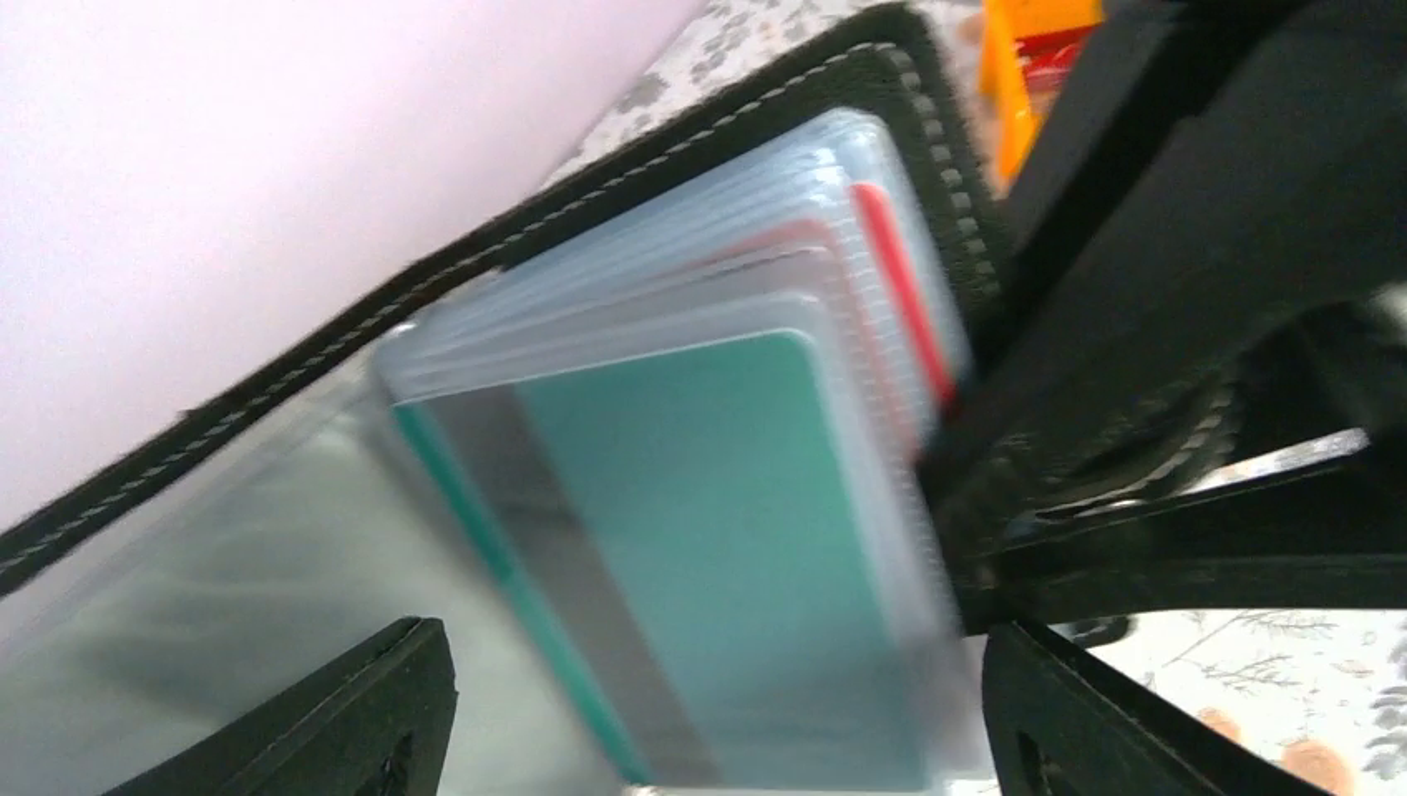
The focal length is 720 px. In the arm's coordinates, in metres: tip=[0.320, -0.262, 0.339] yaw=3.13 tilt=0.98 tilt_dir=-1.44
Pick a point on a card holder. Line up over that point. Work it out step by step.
Card holder: at (866, 67)
Going straight down, the gripper lands at: (730, 664)
Offset right in the picture: about 0.027 m
Offset up in the picture: about 0.047 m
Picture right, in the arm's axes = (cos(yaw), sin(yaw)) = (cos(3.13), sin(3.13)) = (-1.000, 0.012)
Picture up, in the arm's axes = (-sin(yaw), cos(yaw)) = (-0.012, -1.000)
Move = offset right * picture right + offset up * picture up = 0.027 * (-1.000, 0.012) + 0.047 * (-0.012, -1.000) = (-0.028, -0.047) m
Target = tip + move = (0.320, -0.262) + (-0.028, -0.047) = (0.292, -0.309) m
Length of the move = sqrt((-0.028)^2 + (-0.047)^2) = 0.055 m
Lined up to begin with (within 0.02 m)? 0.055 >= 0.02, so no
